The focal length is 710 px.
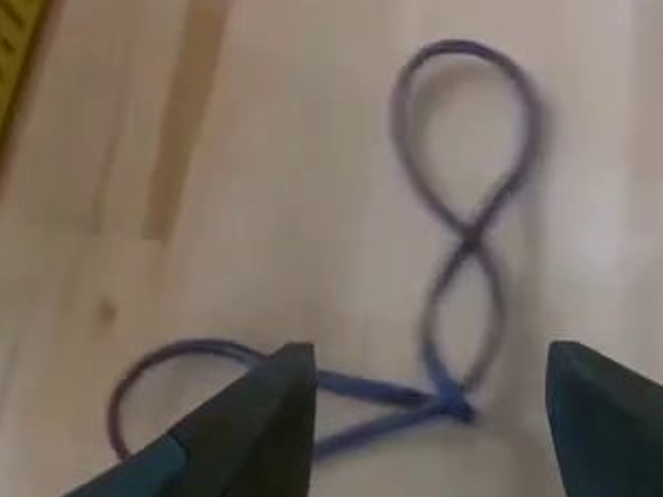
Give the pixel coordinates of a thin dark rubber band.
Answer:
(450, 293)

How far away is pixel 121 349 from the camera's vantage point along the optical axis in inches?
5.80

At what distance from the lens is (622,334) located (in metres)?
0.126

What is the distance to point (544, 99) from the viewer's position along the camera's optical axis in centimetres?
14.2

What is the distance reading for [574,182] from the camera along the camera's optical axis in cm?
13.6

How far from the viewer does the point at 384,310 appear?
0.450ft

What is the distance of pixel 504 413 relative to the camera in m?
0.127

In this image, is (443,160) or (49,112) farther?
(49,112)

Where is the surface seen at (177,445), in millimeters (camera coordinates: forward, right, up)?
(72, -15, -20)

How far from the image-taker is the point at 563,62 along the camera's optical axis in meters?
0.144

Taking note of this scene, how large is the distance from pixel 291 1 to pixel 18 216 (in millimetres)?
78

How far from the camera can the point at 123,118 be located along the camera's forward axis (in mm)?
163

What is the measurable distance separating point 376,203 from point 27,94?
89 mm

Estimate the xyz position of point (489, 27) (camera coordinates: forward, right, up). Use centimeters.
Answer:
(15.0, 3.4, 4.7)

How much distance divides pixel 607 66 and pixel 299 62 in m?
0.065

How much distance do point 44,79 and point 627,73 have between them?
13.1 centimetres

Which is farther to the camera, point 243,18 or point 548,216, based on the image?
point 243,18
